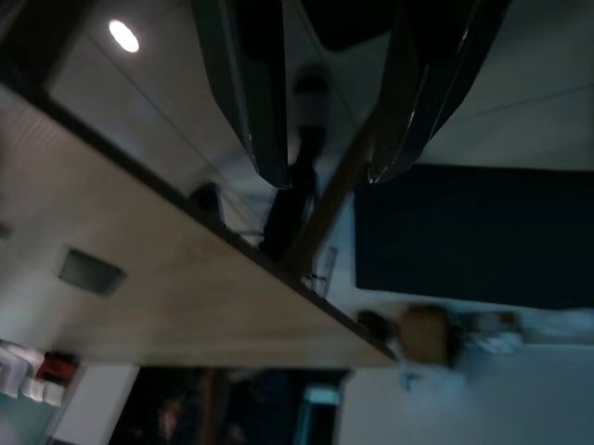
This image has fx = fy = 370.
Input: I'd like the distance from the camera to the point at (65, 259). Use millimetres. No need to be exact.
Output: ~384 millimeters
Input: I'd like the distance from the camera to the point at (144, 290). Use millimetres. No need to be exact.
Output: ~425 millimeters
Input: I'd like the distance from the camera to the point at (96, 202). Use millimetres. No need to be exact.
Output: ~280 millimeters
Input: I'd like the distance from the camera to the point at (152, 286). Use millimetres. No need to be exact.
Output: ~413 millimeters
Input: I'd like the distance from the camera to the point at (151, 230). Use millimetres. No need to be exact.
Output: ~303 millimeters
Input: I'd like the distance from the camera to the point at (212, 425). Use millimetres. No need to be exact.
Output: ~934 millimeters
Input: Compute the depth of the point at (568, 147) in camera coordinates. Use millimetres. No need to be exact.
Output: ~925 millimeters
Input: Give me the direct distance from the point at (96, 202) to the point at (568, 147). Use millimetres. No need to be exact.
Output: ~1063 millimeters
